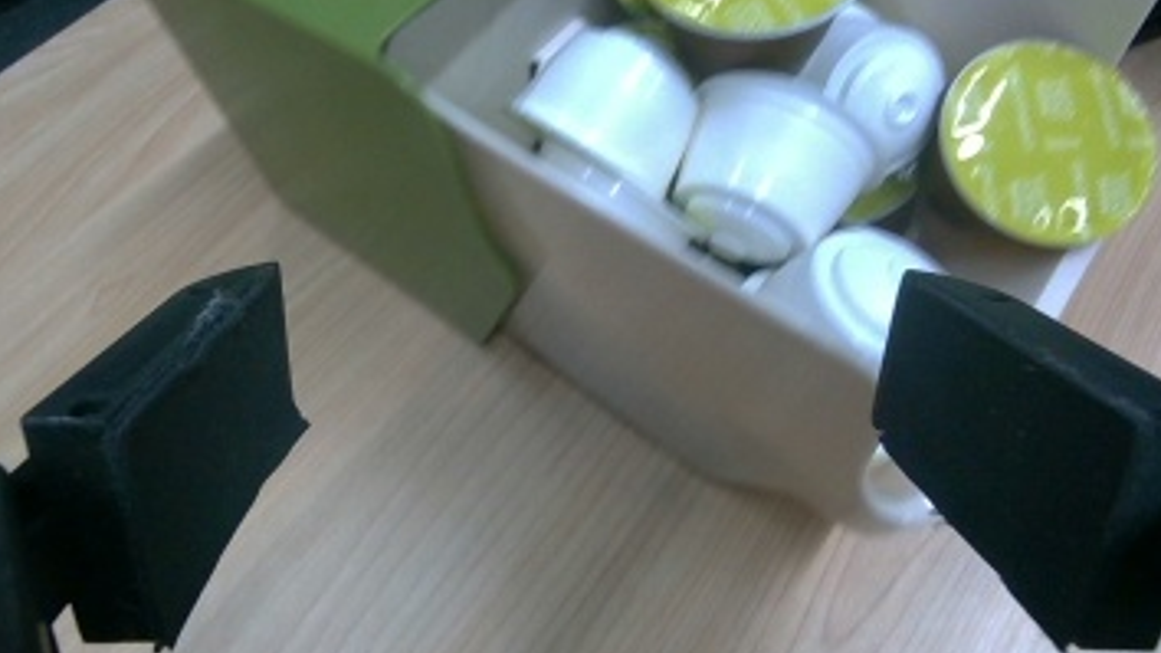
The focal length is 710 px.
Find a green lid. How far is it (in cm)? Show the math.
Location: (1047, 136)
Edge pixels: (970, 65), (1126, 221)
Span in the image = sqrt((1126 - 970)^2 + (221 - 65)^2) = 221 px
Physical span: about 5.3 cm
Depth = focal length * physical span / span in the image = 710 * 5.3 / 221 = 17.0 cm
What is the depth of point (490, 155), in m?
0.150
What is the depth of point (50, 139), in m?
0.354
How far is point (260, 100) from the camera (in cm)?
21.8
